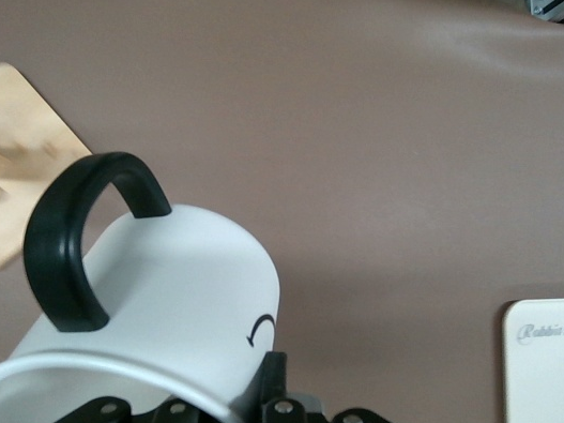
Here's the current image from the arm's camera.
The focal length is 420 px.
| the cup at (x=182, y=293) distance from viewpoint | 14 cm |
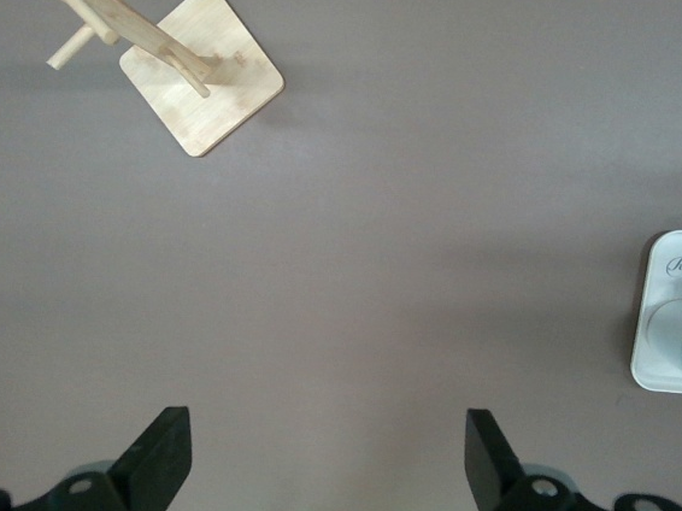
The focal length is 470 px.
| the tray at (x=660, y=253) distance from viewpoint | 60 cm |
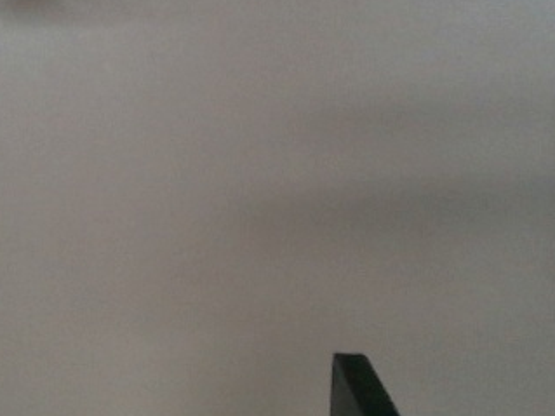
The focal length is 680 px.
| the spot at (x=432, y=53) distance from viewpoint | 63 cm |
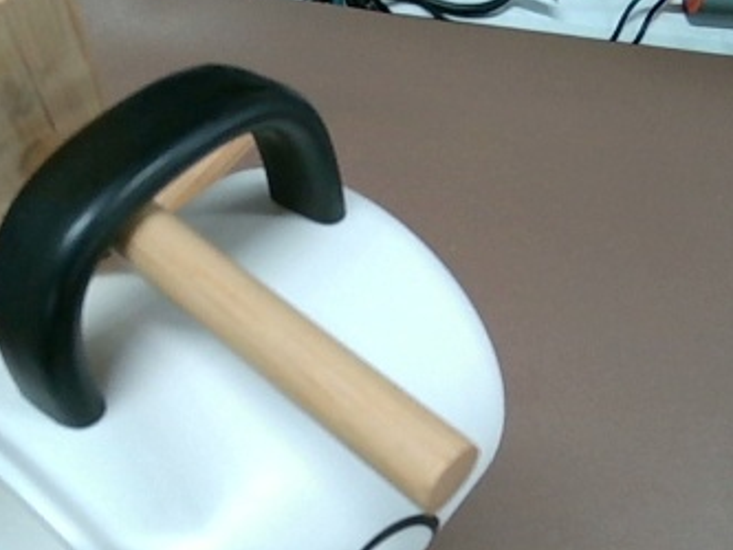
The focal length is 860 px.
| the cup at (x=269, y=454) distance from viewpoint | 13 cm |
